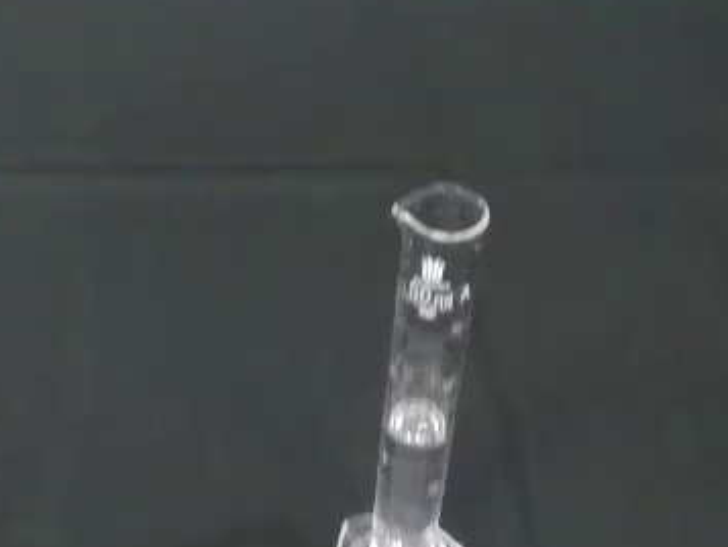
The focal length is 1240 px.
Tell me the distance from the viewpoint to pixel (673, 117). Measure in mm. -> Roughly 802mm from the viewpoint.
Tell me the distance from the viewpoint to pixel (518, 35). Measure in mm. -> Roughly 863mm from the viewpoint.
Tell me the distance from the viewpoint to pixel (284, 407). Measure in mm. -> Roughly 596mm from the viewpoint.
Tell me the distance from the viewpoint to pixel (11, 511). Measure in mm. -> Roughly 542mm from the viewpoint.
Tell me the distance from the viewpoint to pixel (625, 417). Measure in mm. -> Roughly 609mm from the viewpoint.
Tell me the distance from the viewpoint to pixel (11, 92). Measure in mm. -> Roughly 773mm from the viewpoint.
